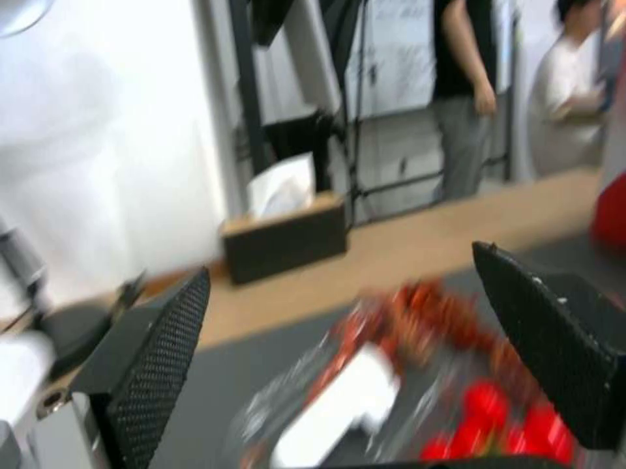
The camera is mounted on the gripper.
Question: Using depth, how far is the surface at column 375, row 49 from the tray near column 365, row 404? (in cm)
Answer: Roughly 259.2 cm in a straight line.

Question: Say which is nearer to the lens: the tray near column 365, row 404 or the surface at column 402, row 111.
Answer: The tray near column 365, row 404 is closer to the camera.

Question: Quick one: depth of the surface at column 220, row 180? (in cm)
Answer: It's 61.2 cm away.

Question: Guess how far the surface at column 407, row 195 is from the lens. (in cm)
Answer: I'd say 304.9 cm.

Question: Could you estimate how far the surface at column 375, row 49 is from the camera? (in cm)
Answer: Maybe 251.5 cm.

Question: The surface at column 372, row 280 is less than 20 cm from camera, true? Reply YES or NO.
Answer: NO.

